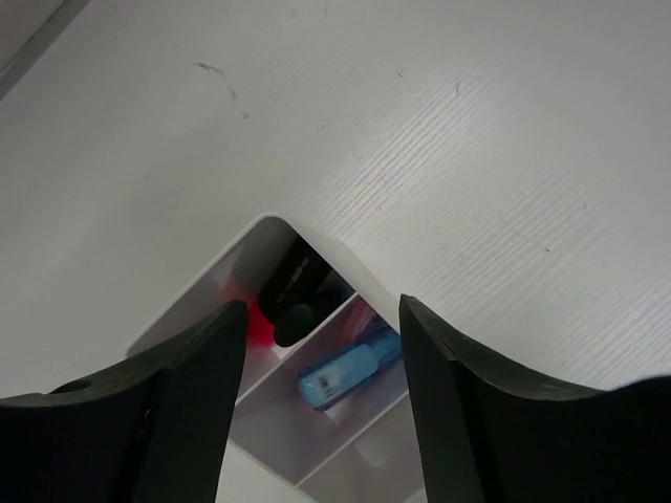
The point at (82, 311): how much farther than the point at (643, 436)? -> 294 mm
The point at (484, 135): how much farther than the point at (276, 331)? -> 88 mm
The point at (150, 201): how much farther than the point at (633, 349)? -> 62 mm
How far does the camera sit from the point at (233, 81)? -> 311 mm
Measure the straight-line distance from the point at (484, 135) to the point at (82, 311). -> 333 mm
